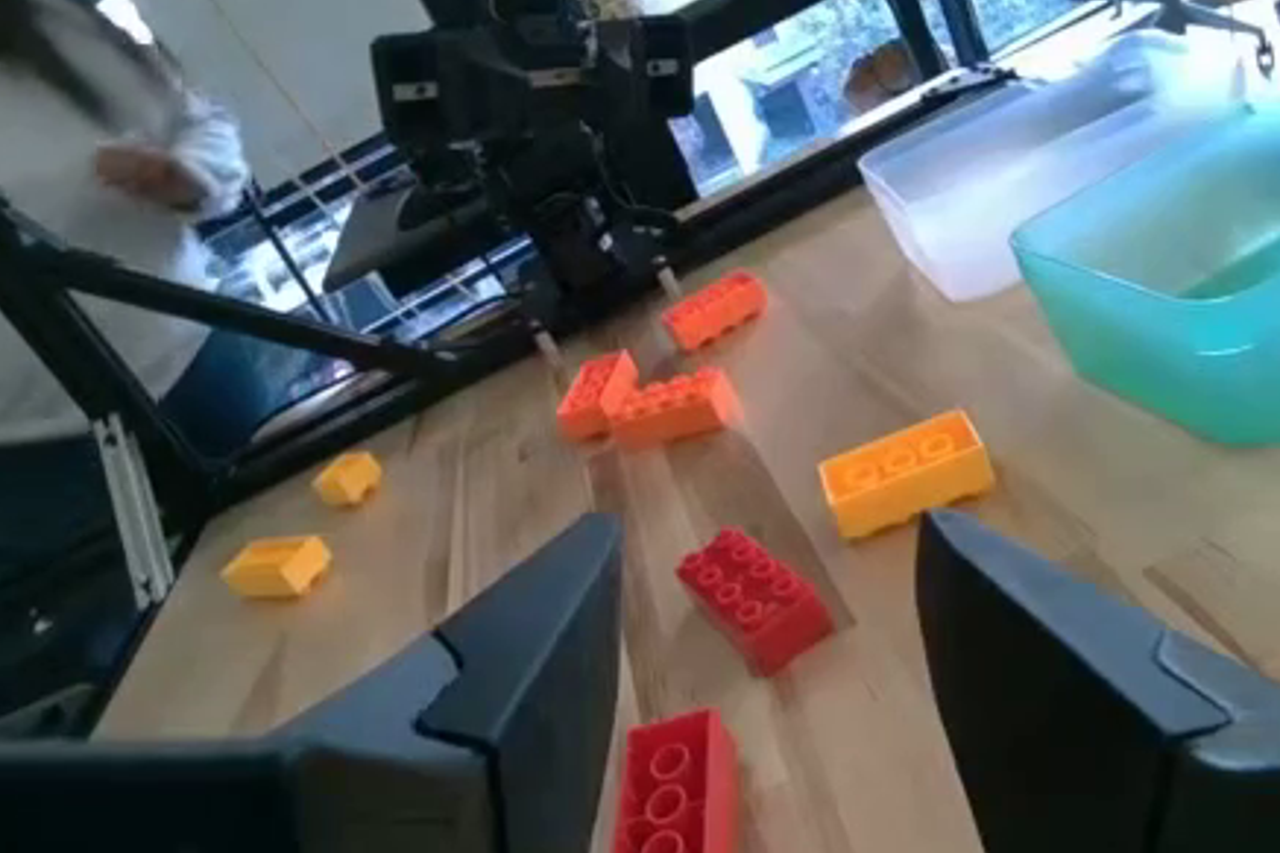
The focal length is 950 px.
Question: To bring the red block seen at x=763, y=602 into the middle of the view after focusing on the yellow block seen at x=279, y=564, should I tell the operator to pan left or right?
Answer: Right

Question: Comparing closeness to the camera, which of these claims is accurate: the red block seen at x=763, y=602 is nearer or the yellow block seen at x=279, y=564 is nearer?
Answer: The red block is nearer

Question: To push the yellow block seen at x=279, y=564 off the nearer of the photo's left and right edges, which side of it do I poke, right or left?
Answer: Right

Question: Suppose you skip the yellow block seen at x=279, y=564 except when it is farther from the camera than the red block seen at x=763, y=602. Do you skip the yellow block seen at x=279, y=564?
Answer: No

